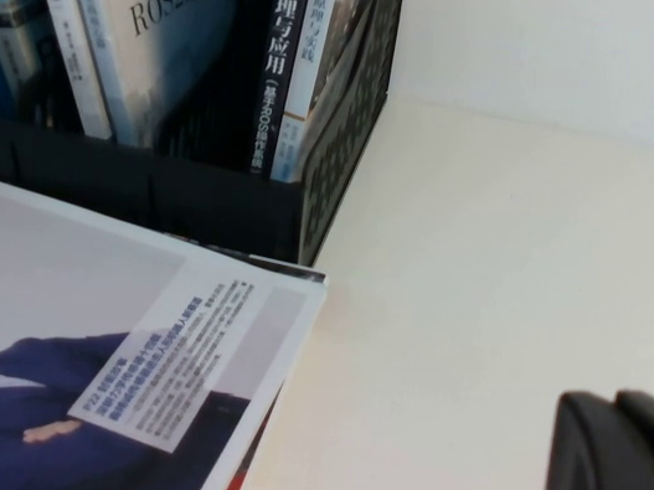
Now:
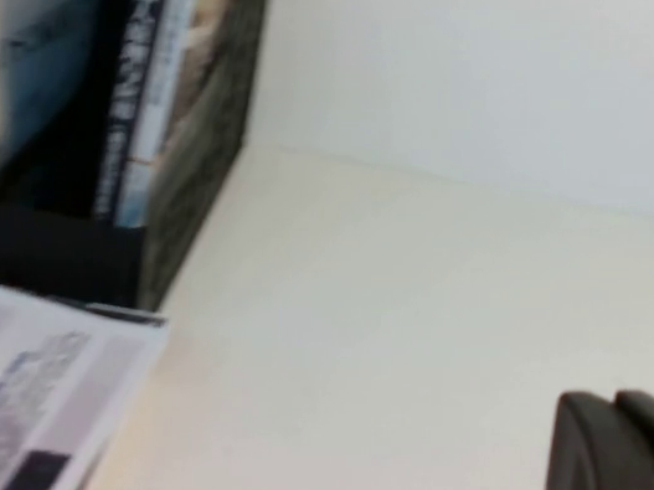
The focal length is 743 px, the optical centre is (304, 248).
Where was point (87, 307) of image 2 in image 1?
[250, 258]
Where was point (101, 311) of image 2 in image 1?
[262, 264]
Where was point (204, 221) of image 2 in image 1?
[353, 177]
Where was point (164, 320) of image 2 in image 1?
[321, 275]
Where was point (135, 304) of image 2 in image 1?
[290, 258]
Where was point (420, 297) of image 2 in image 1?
[580, 264]
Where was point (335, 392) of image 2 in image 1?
[487, 358]
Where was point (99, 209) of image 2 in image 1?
[256, 162]
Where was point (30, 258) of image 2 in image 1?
[192, 209]
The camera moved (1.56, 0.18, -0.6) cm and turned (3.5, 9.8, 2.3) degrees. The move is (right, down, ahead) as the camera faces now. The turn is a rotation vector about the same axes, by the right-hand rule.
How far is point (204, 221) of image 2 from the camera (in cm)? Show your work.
Match in image 1: (353, 177)
Lens distortion: small
With the camera's turn undone = (353, 177) rotated by (-3.5, -9.8, -2.3) degrees = (224, 223)
Disparity in x = 224 − 204 = 20 px
Pixels from centre = 224 − 304 = -80 px
Depth = (focal length × move right − pixels from centre × move ahead) ÷ disparity = (743 × 1.56 − (-80) × (-0.6)) ÷ 20 = (1159.08 − 48) ÷ 20 = 1111.08 ÷ 20 = 55.6 cm
